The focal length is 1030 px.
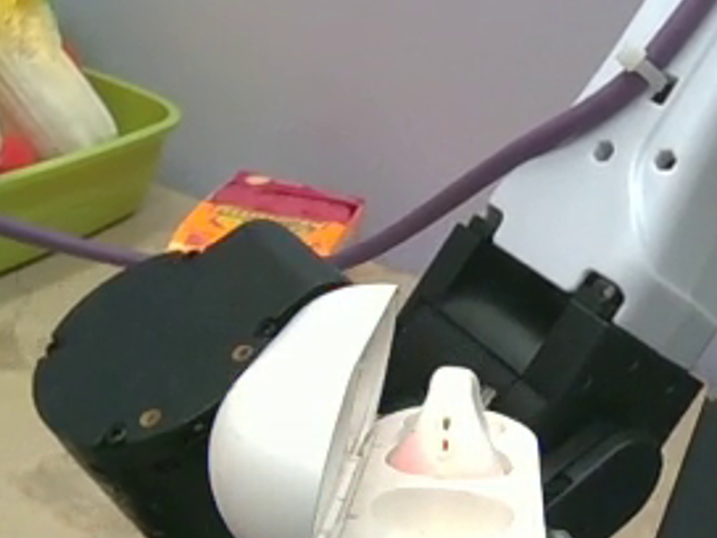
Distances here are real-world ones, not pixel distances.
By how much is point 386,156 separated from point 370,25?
0.101m

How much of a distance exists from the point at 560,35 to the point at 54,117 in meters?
0.354

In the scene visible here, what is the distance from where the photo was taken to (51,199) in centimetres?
69.7

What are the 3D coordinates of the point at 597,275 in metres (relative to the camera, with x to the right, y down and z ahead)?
(0.062, 0.002, 0.261)

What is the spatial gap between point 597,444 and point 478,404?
13.7 cm

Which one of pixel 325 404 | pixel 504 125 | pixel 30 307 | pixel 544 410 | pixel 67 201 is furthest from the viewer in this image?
pixel 504 125

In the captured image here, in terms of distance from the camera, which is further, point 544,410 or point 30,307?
point 30,307

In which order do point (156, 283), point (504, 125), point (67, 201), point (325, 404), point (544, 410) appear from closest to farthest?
point (325, 404), point (156, 283), point (544, 410), point (67, 201), point (504, 125)

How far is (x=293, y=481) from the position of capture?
0.107 m

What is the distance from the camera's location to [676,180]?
0.257 metres

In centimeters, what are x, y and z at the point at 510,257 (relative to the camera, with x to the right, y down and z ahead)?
(4.2, -0.3, 27.9)

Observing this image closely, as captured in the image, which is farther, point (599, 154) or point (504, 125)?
point (504, 125)

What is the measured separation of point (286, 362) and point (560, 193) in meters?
0.171

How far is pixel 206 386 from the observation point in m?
0.200

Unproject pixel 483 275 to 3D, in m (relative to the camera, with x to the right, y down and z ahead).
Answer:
(0.035, 0.002, 0.283)

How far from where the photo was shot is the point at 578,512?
25.1 cm

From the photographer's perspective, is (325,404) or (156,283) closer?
(325,404)

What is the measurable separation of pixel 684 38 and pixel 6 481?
38.8 centimetres

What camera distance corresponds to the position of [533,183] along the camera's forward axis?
28.3 centimetres

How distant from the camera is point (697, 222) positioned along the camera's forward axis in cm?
26.1

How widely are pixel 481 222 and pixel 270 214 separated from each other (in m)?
0.494

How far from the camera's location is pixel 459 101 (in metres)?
0.804

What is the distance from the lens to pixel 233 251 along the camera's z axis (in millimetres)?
225
